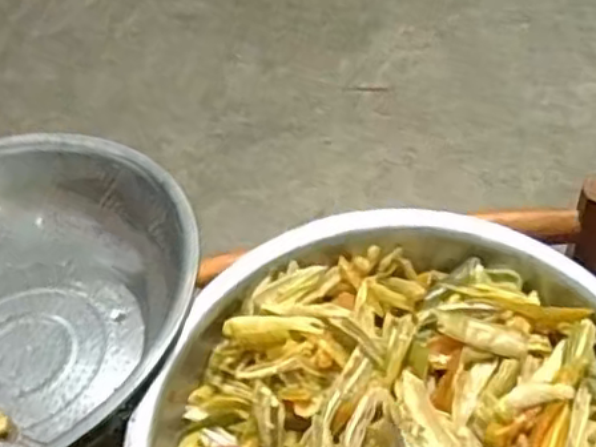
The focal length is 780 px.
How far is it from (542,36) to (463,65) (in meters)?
0.179

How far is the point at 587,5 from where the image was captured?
5.176 feet

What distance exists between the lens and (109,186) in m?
0.699

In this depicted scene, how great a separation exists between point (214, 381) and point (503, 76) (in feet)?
3.530

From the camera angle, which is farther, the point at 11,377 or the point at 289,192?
the point at 289,192

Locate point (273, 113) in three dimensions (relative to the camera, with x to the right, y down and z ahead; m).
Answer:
(-0.043, -0.197, 1.411)

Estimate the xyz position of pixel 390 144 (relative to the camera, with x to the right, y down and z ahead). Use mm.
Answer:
(160, -136, 1348)

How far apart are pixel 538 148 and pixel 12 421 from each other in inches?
38.77

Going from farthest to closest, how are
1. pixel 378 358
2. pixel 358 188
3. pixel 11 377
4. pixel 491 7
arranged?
pixel 491 7 → pixel 358 188 → pixel 11 377 → pixel 378 358

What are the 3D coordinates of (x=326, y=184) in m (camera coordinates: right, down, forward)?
(0.048, -0.064, 1.289)

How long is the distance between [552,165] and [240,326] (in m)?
0.894

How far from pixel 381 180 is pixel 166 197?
27.65 inches

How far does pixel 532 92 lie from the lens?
141.8cm

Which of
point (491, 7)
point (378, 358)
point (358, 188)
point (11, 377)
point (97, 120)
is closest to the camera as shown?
point (378, 358)

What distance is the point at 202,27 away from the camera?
1620mm

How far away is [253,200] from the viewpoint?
4.187 feet

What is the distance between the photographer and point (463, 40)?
154.2cm

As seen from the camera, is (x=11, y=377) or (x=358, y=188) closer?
(x=11, y=377)

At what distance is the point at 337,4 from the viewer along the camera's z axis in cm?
162.9

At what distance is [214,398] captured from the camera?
1.745 feet

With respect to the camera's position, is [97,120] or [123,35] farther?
[123,35]

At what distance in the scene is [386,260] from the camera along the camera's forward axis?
23.54 inches

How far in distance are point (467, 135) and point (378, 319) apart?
867 mm
